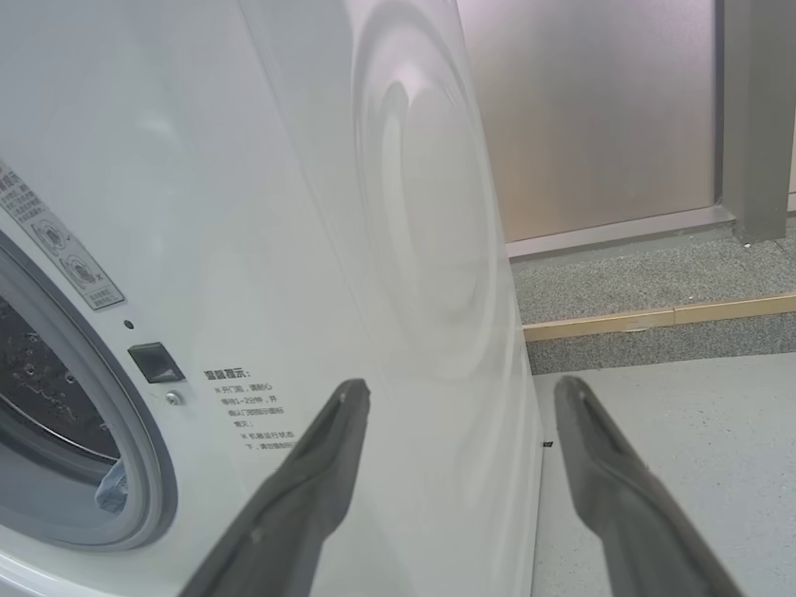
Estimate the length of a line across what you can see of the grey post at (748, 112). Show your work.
Actual size: about 13.7 cm
Edges: (720, 112), (794, 113)
Size in the image = sqrt((794 - 720)^2 + (113 - 112)^2) = 74 px
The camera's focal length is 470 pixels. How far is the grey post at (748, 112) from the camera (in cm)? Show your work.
Distance = focal length * actual size / size in the image = 470 * 13.7 / 74 = 87.0 cm
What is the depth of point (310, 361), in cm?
19.9
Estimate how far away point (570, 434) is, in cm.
9.6
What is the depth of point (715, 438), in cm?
70.6
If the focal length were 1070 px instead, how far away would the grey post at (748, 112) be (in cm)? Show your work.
Distance = focal length * actual size / size in the image = 1070 * 13.7 / 74 = 198.1 cm
